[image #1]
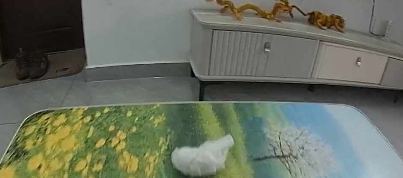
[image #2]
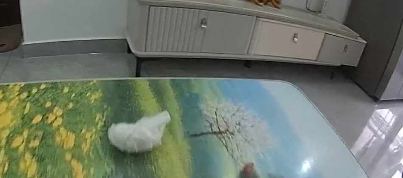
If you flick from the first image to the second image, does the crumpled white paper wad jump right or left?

Left.

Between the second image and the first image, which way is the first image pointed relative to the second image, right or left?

Left.

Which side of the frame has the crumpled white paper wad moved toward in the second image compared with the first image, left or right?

Left.

